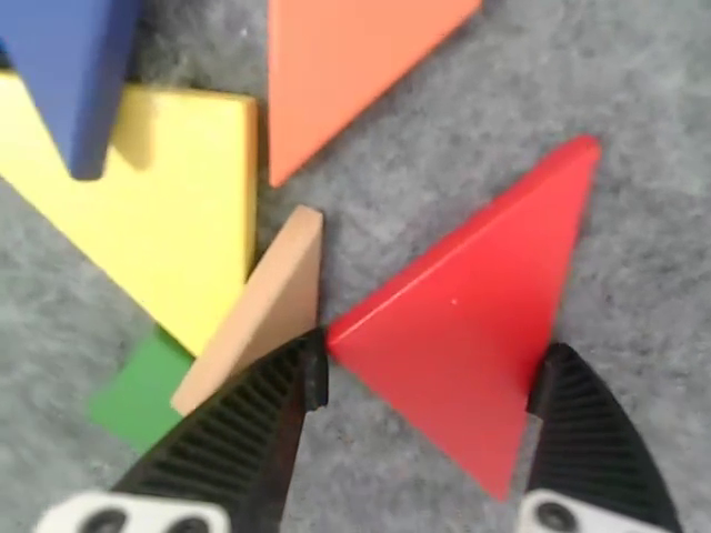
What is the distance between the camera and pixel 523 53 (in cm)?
9.4

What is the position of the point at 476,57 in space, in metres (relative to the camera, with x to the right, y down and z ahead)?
(0.023, -0.038, 0.094)

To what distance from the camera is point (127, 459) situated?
148 mm

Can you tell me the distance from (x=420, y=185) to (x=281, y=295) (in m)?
0.037

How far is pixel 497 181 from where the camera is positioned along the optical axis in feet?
0.343

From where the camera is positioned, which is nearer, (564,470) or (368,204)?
(564,470)

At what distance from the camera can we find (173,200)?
0.328 ft

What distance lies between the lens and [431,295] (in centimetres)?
11.0

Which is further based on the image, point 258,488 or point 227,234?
point 227,234

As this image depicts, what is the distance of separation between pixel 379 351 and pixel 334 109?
2.21 inches

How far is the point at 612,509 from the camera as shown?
0.243 ft

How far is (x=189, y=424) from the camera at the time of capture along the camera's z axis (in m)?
0.089

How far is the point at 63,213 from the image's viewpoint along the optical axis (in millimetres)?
103

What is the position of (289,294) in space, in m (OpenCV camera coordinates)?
(-0.013, 0.007, 0.106)

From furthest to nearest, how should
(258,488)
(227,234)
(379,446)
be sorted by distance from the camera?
(379,446), (227,234), (258,488)

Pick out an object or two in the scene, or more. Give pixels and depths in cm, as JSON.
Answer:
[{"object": "red triangle", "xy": [480, 283], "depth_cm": 10.8}]

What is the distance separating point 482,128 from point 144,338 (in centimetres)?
9.5

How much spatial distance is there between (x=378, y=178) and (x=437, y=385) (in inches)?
2.05
